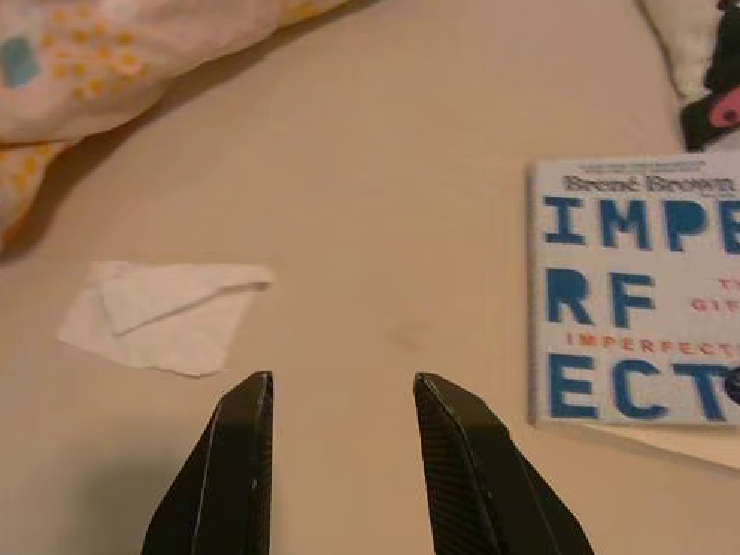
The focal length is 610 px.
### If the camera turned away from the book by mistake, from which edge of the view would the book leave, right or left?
Right

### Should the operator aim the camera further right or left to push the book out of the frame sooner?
Left

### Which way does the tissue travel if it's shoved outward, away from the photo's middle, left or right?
Left

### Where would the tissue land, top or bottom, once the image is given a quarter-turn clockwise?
Top

